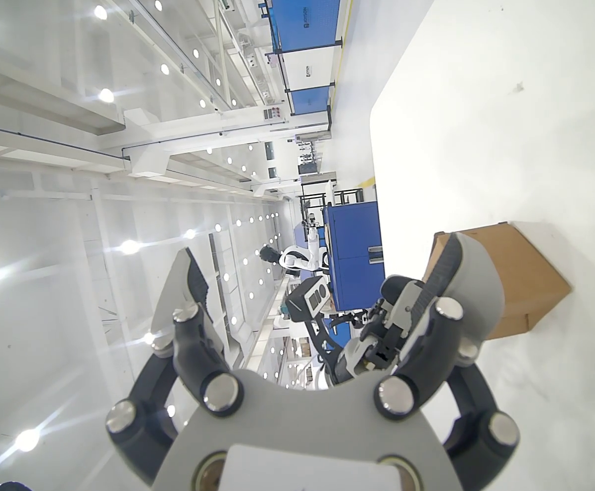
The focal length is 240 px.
> Pixel x=434, y=348 — depth?
A) 7 centimeters
B) 14 centimeters
C) 29 centimeters
A) 7 centimeters
> How much farther into the scene does pixel x=86, y=340 lie than pixel x=203, y=335?
A) 142 centimeters
B) 290 centimeters
B) 290 centimeters
> Based on this photo, what's the distance between pixel x=66, y=390 and pixel x=542, y=338?
A) 420 centimeters
B) 265 centimeters
A) 420 centimeters
> Pixel x=210, y=119 vs pixel x=542, y=338: is the first one farther from the camera?
A) No
B) Yes
B) Yes
> What's the depth to pixel x=66, y=390?
A) 837 centimeters
B) 473 centimeters
C) 267 centimeters
D) 1483 centimeters
C) 267 centimeters
